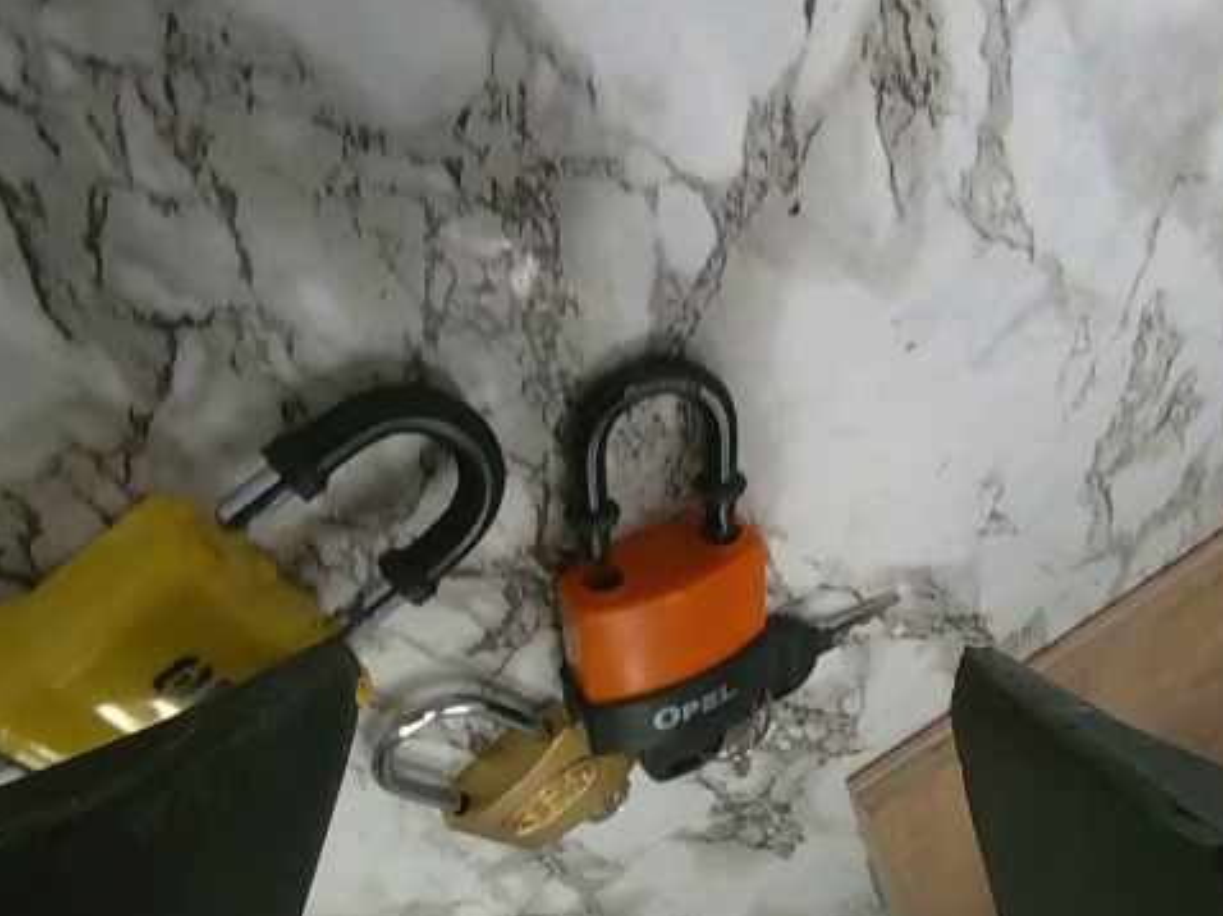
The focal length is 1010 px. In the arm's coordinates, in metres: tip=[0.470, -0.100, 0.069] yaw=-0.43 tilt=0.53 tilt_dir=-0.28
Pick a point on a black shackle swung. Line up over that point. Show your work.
Black shackle swung: at (648, 377)
Where the gripper would land: (517, 469)
Gap right in the picture ≈ 0.024 m
Gap up in the picture ≈ 0.015 m
Picture right, in the arm's axes = (cos(yaw), sin(yaw)) = (cos(-0.43), sin(-0.43)) = (0.909, -0.417)
Picture up, in the arm's axes = (-sin(yaw), cos(yaw)) = (0.417, 0.909)
Move = gap right * picture right + gap up * picture up = 0.024 * (0.909, -0.417) + 0.015 * (0.417, 0.909) = (0.028, 0.004) m
Goal = tip + move = (0.470, -0.100) + (0.028, 0.004) = (0.498, -0.096) m
Length of the move = sqrt(0.028^2 + 0.004^2) = 0.028 m
Lined up before the move (within 0.02 m)? 0.028 >= 0.02, so no
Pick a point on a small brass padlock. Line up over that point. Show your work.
Small brass padlock: at (536, 786)
Where the gripper would land: (517, 469)
Gap right in the picture ≈ -0.012 m
Gap up in the picture ≈ -0.080 m
Picture right, in the arm's axes = (cos(yaw), sin(yaw)) = (cos(-0.43), sin(-0.43)) = (0.909, -0.417)
Picture up, in the arm's axes = (-sin(yaw), cos(yaw)) = (0.417, 0.909)
Move = gap right * picture right + gap up * picture up = -0.012 * (0.909, -0.417) + (-0.080) * (0.417, 0.909) = (-0.044, -0.068) m
Goal = tip + move = (0.470, -0.100) + (-0.044, -0.068) = (0.426, -0.168) m
Length of the move = sqrt((-0.044)^2 + (-0.068)^2) = 0.081 m
Lined up before the move (within 0.02 m)? 0.081 >= 0.02, so no
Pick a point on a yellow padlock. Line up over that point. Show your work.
Yellow padlock: at (170, 607)
Where the gripper would land: (517, 469)
Gap right in the picture ≈ -0.057 m
Gap up in the picture ≈ 0.014 m (as if seen from straight overhead; perspective puts the point's pixel below the landing spot)
Picture right, in the arm's axes = (cos(yaw), sin(yaw)) = (cos(-0.43), sin(-0.43)) = (0.909, -0.417)
Picture up, in the arm's axes = (-sin(yaw), cos(yaw)) = (0.417, 0.909)
Move = gap right * picture right + gap up * picture up = -0.057 * (0.909, -0.417) + 0.014 * (0.417, 0.909) = (-0.046, 0.036) m
Goal = tip + move = (0.470, -0.100) + (-0.046, 0.036) = (0.424, -0.064) m
Length of the move = sqrt((-0.046)^2 + 0.036^2) = 0.058 m
Lined up before the move (within 0.02 m)? 0.058 >= 0.02, so no
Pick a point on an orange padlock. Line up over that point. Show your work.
Orange padlock: at (661, 602)
Where the gripper would land: (517, 469)
Gap right in the picture ≈ 0.017 m
Gap up in the picture ≈ -0.026 m
Picture right, in the arm's axes = (cos(yaw), sin(yaw)) = (cos(-0.43), sin(-0.43)) = (0.909, -0.417)
Picture up, in the arm's axes = (-sin(yaw), cos(yaw)) = (0.417, 0.909)
Move = gap right * picture right + gap up * picture up = 0.017 * (0.909, -0.417) + (-0.026) * (0.417, 0.909) = (0.005, -0.031) m
Goal = tip + move = (0.470, -0.100) + (0.005, -0.031) = (0.475, -0.131) m
Length of the move = sqrt(0.005^2 + (-0.031)^2) = 0.031 m
Lined up before the move (within 0.02 m)? 0.031 >= 0.02, so no
